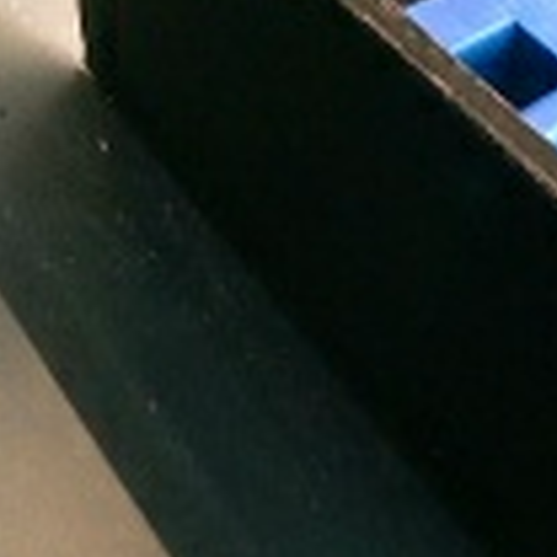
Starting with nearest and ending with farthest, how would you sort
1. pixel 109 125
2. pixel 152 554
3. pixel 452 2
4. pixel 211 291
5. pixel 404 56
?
pixel 152 554 → pixel 404 56 → pixel 211 291 → pixel 109 125 → pixel 452 2

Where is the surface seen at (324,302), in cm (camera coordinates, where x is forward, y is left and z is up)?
(12.1, -0.7, -0.3)

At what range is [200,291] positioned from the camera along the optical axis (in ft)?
0.390

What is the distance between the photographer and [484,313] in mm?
94

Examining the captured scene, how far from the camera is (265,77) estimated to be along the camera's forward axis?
4.53 inches

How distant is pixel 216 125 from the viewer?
0.427 ft

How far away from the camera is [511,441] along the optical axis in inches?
3.84

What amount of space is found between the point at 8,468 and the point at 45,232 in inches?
1.54

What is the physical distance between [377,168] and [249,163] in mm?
29

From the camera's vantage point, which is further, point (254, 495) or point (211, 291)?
point (211, 291)

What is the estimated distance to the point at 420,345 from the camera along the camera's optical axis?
0.347 feet

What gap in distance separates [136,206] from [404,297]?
0.044 meters

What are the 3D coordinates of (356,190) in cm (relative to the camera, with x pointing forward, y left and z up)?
(10.7, -1.0, 0.8)

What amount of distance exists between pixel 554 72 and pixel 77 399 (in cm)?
17.3

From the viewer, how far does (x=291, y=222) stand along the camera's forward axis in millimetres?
121

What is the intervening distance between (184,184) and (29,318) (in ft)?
0.202

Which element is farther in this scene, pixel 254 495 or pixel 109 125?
pixel 109 125

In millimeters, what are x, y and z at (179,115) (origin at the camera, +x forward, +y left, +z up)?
(139, 15, 19)

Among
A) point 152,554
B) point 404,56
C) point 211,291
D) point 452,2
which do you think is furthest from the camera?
point 452,2

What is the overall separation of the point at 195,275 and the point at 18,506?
0.192ft

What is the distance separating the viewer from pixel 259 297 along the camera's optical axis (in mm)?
131

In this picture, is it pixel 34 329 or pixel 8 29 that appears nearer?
pixel 34 329

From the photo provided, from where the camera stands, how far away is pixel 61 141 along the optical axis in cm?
13.1
